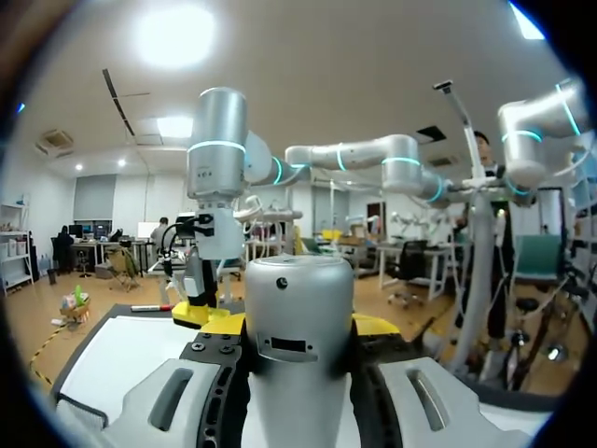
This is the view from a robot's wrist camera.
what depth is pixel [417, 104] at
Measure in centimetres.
I'd say 183.1 centimetres.
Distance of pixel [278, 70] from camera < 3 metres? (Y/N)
Y
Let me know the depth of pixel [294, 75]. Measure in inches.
The camera is 64.0 inches from pixel [294, 75].
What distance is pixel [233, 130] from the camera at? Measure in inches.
10.3 inches from the camera.
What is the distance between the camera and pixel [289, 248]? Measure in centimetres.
It's roughly 225.8 centimetres from the lens.
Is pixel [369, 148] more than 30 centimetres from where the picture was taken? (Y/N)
Y
